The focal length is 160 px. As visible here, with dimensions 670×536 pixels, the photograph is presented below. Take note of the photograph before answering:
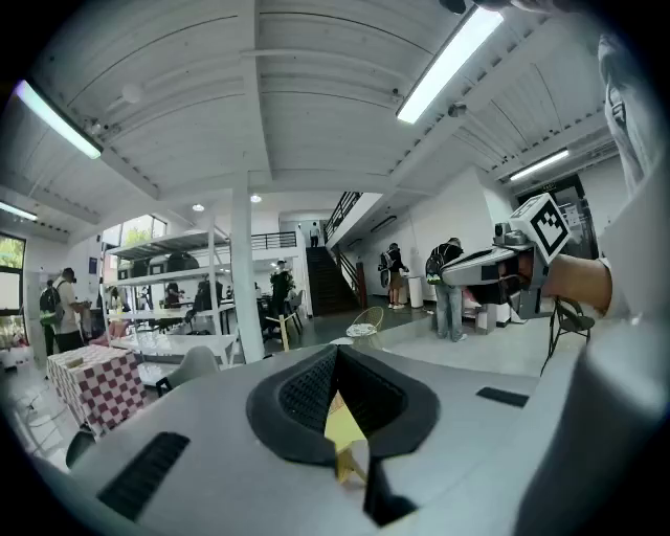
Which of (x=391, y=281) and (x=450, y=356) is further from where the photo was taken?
(x=391, y=281)

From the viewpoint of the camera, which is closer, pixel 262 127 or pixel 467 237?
pixel 262 127

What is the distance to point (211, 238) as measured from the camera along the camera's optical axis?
136.2 centimetres

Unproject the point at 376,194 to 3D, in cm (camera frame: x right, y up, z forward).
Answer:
(81.5, 148.2, 297.2)

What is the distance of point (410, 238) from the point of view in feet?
12.864

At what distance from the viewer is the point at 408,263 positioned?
4086 millimetres

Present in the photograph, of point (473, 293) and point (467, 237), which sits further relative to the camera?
point (467, 237)

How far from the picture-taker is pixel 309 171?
219.2cm

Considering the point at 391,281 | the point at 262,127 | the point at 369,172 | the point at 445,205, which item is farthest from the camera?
the point at 391,281

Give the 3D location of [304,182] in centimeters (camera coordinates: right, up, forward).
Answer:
(-47.2, 126.1, 216.0)

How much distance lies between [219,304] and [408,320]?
2852 millimetres

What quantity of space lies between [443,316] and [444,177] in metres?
2.652

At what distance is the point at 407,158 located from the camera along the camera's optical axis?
1995mm

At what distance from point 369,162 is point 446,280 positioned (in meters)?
2.593

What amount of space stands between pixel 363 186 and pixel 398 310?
2.688 metres

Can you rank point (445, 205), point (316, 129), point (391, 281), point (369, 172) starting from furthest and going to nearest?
point (391, 281) > point (445, 205) > point (369, 172) > point (316, 129)

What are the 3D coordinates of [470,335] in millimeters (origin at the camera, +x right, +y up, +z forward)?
(2170, -1101, 1980)

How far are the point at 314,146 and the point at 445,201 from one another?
9.040 ft

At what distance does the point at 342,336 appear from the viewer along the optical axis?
236.6cm

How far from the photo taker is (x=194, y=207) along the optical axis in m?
5.036

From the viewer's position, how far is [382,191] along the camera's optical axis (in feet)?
8.606

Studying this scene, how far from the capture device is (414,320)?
8.334 ft

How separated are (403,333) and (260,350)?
220.2 centimetres
